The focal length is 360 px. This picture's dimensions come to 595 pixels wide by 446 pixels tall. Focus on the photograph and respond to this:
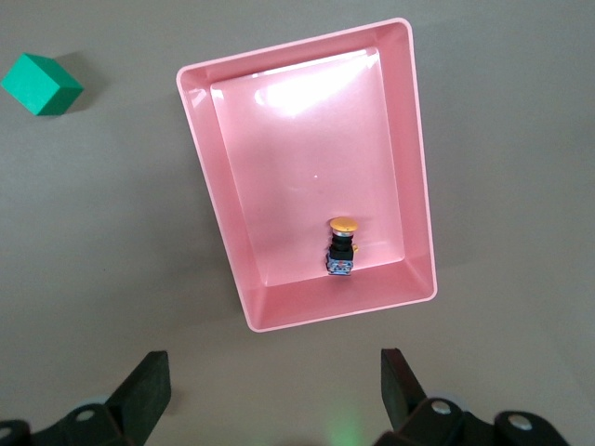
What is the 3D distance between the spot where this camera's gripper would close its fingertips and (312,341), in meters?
0.45

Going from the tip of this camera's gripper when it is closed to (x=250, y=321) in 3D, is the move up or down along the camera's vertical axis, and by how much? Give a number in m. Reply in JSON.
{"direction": "down", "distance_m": 0.064}

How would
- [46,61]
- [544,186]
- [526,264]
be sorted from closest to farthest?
1. [46,61]
2. [544,186]
3. [526,264]

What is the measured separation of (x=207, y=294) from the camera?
55.8 centimetres

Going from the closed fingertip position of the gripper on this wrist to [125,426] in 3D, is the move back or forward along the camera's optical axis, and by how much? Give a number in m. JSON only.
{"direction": "back", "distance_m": 0.051}

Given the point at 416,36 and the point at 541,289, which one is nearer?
the point at 416,36

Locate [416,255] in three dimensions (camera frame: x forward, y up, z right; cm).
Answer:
(48.9, -4.3, 15.8)

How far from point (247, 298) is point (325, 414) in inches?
12.65

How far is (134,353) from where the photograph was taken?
591 mm

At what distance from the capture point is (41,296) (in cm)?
55.5

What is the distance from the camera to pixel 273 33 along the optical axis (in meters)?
0.44

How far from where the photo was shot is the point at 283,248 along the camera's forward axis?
0.54 meters

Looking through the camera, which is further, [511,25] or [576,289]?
[576,289]

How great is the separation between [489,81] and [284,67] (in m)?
0.27

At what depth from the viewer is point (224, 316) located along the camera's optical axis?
572 millimetres

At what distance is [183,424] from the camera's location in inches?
25.25

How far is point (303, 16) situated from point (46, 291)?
0.55 m

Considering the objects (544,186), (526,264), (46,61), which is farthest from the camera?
(526,264)

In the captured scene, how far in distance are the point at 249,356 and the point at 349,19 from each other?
20.38 inches

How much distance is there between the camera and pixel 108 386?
612mm

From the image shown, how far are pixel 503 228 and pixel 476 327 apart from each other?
0.17 metres

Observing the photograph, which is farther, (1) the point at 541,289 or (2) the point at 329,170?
(1) the point at 541,289

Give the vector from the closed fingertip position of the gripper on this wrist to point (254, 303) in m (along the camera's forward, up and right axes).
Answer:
(0.324, -0.047, -0.051)

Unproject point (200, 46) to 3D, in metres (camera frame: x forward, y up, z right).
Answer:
(0.447, 0.222, -0.124)

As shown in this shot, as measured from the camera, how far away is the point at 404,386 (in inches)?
4.65

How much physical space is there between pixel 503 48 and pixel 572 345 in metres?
0.49

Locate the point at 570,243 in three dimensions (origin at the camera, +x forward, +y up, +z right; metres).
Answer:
(0.539, -0.029, 0.409)
